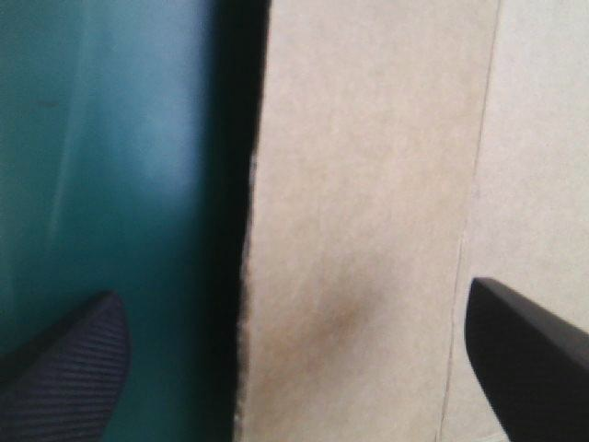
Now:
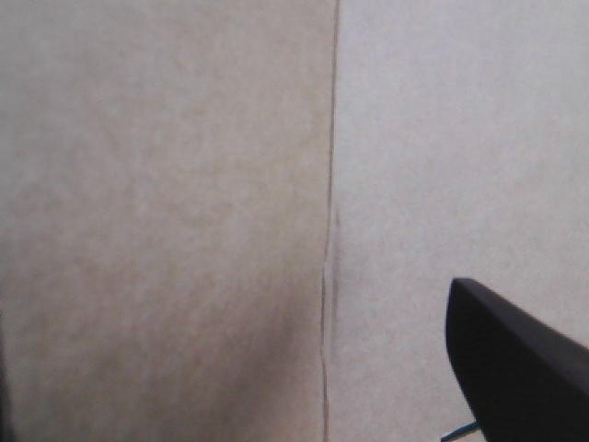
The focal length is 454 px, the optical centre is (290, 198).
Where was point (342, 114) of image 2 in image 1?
[492, 120]
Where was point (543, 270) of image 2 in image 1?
out of view
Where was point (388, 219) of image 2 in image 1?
[520, 215]
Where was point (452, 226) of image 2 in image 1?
[572, 229]
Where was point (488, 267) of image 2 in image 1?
out of view
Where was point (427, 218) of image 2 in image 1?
[551, 219]
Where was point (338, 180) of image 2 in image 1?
[483, 175]
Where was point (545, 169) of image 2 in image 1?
out of view
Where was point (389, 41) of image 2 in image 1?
[533, 62]
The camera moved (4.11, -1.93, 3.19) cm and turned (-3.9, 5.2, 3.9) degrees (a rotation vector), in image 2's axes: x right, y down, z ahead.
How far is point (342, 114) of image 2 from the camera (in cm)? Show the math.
In image 1: (492, 120)
Lens distortion: small
With the camera's turn undone = (492, 120) rotated by (3.9, -5.2, -3.9) degrees = (440, 79)
Disparity in x = 440 - 342 = 98 px
Pixels from centre = 440 - 290 = 150 px
Depth = (focal length * move right - pixels from centre * move ahead) / disparity = (454 * 4.11 - 150 * 3.19) / 98 = (1865.94 - 478.5) / 98 = 1387.44 / 98 = 14.2 cm
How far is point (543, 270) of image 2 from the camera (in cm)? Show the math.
In image 1: out of view, so can't triangulate
Depth ≈ 21.7 cm
